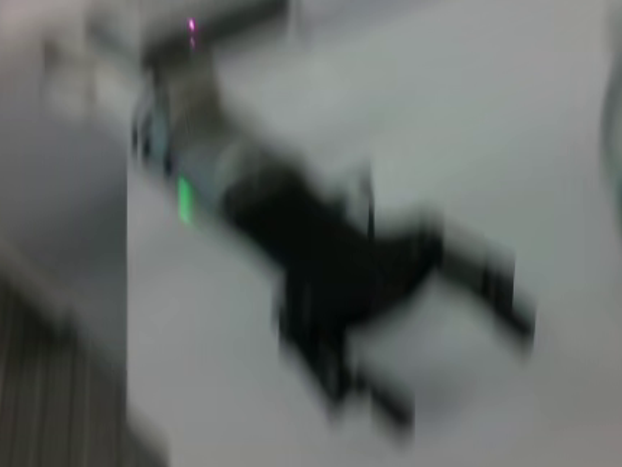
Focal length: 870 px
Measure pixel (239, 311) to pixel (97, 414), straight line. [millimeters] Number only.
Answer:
1353
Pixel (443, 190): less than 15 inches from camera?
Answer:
no
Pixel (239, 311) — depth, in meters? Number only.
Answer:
0.594
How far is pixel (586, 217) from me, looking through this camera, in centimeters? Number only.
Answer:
53.0
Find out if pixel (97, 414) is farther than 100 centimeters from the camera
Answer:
yes
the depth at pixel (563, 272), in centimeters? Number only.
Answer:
50.1
